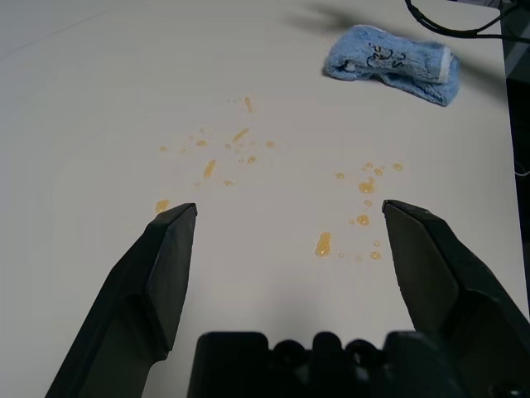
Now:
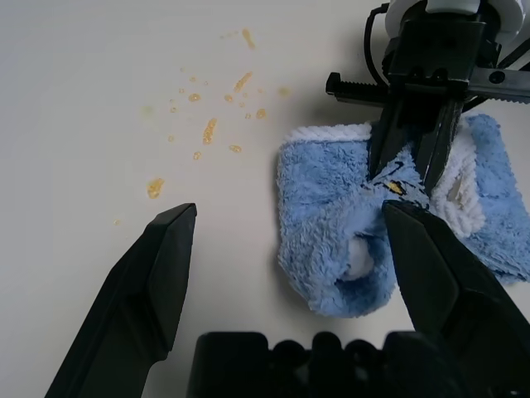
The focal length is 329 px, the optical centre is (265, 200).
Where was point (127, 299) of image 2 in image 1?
on the gripper
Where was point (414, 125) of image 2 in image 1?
moved
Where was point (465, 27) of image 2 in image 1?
moved
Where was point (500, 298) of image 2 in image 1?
on the gripper
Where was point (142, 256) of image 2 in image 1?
on the gripper
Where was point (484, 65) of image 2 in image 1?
moved
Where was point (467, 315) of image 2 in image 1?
on the gripper
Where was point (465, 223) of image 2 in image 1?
hidden
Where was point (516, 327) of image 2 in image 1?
on the gripper
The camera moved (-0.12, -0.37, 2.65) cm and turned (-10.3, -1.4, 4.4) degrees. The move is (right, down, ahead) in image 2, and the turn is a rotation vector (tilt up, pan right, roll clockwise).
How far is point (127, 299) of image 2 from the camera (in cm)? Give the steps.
Match in image 1: it moves with the camera, so can't triangulate
Depth by eye ≈ 7.6 cm
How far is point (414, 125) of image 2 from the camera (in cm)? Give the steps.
Match in image 1: it moved, so can't triangulate
Depth by eye ≈ 19.1 cm
